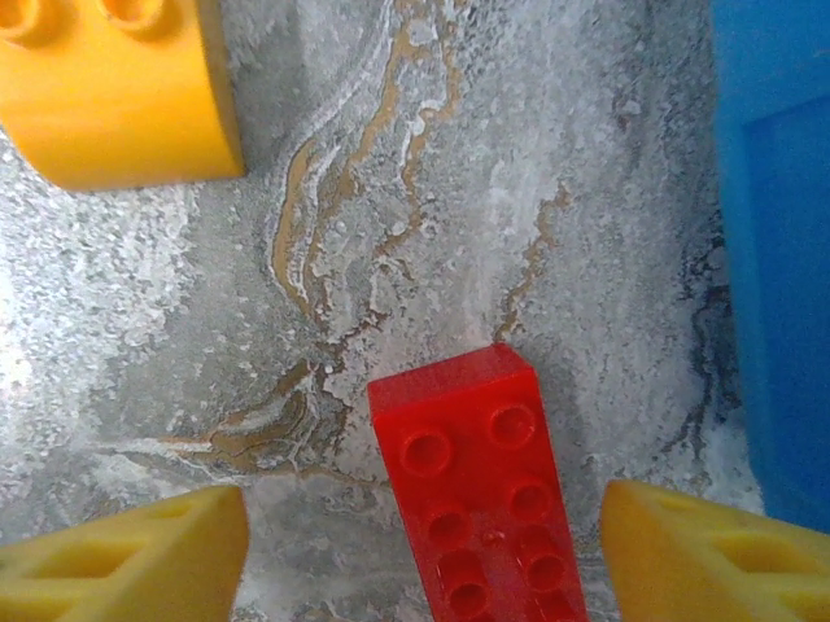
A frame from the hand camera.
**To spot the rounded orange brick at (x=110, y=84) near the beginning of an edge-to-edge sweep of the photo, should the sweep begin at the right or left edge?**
left

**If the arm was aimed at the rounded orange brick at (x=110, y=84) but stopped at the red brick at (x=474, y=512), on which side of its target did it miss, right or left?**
right

